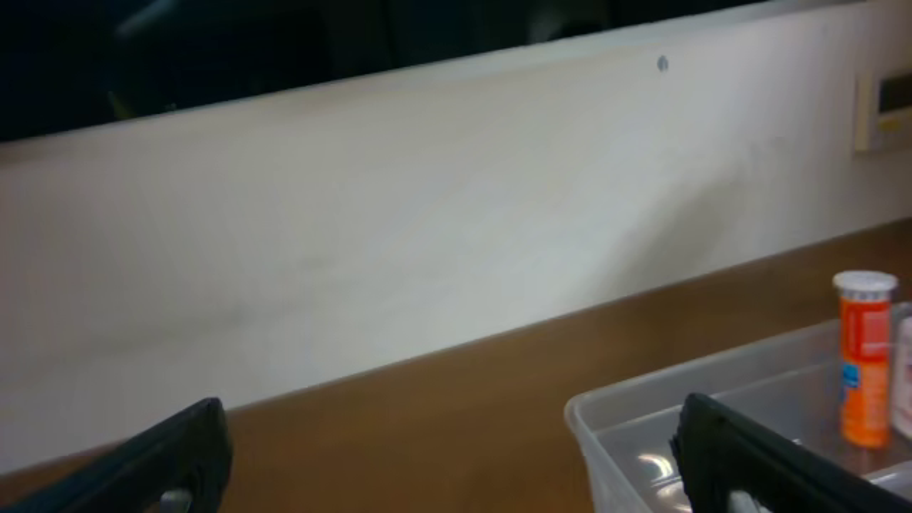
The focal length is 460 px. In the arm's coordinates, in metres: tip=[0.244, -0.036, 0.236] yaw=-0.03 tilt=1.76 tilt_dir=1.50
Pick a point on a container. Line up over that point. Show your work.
Container: at (774, 378)
Spot straight below the gripper: below the picture
Error right in the picture ≈ 0.225 m
Error up in the picture ≈ 0.244 m
Picture right, in the arm's axes = (cos(yaw), sin(yaw)) = (cos(-0.03), sin(-0.03)) = (1.000, -0.030)
Picture up, in the arm's axes = (-sin(yaw), cos(yaw)) = (0.030, 1.000)
Move = error right × picture right + error up × picture up = 0.225 × (1.000, -0.030) + 0.244 × (0.030, 1.000) = (0.232, 0.237) m
New position = tip + move = (0.244, -0.036) + (0.232, 0.237) = (0.476, 0.201) m
Distance to move = √(0.232² + 0.237²) = 0.332 m
Lined up already (within 0.02 m)? 0.332 ≥ 0.02, so no
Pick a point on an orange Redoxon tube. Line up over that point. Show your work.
Orange Redoxon tube: at (865, 287)
Spot straight below the gripper: below the picture
Error right in the picture ≈ 0.287 m
Error up in the picture ≈ 0.238 m
Picture right, in the arm's axes = (cos(yaw), sin(yaw)) = (cos(-0.03), sin(-0.03)) = (1.000, -0.030)
Picture up, in the arm's axes = (-sin(yaw), cos(yaw)) = (0.030, 1.000)
Move = error right × picture right + error up × picture up = 0.287 × (1.000, -0.030) + 0.238 × (0.030, 1.000) = (0.294, 0.229) m
New position = tip + move = (0.244, -0.036) + (0.294, 0.229) = (0.538, 0.193) m
Distance to move = √(0.294² + 0.229²) = 0.373 m
Lined up already (within 0.02 m)? 0.373 ≥ 0.02, so no
